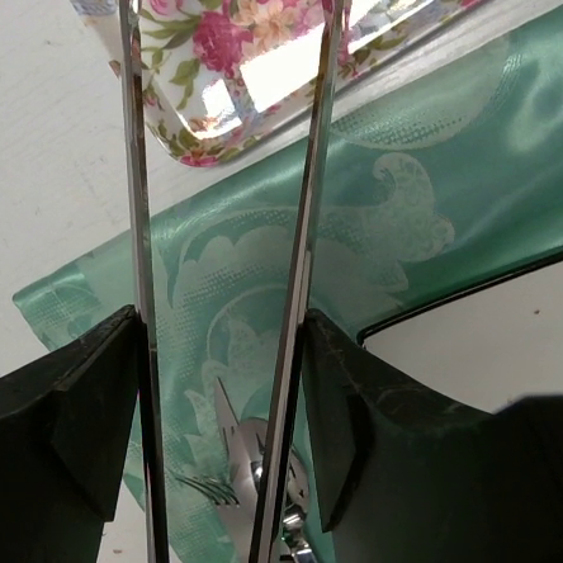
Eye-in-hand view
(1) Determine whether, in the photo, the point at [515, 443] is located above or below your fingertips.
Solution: below
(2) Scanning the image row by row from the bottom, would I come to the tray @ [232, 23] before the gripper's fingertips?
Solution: no
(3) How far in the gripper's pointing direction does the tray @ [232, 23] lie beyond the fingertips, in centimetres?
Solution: roughly 14.2cm
